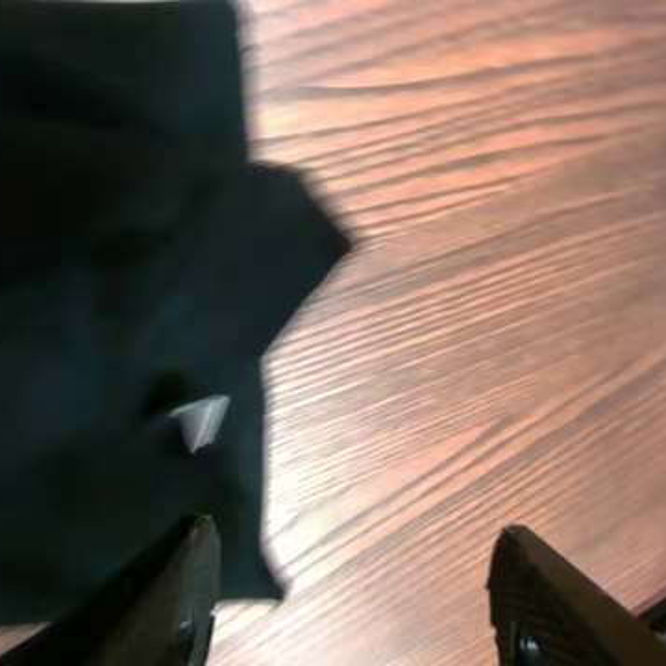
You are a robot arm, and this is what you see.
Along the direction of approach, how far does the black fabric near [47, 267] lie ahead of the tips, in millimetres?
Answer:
105 mm.
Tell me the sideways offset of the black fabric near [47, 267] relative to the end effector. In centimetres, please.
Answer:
Left 9.6 cm.
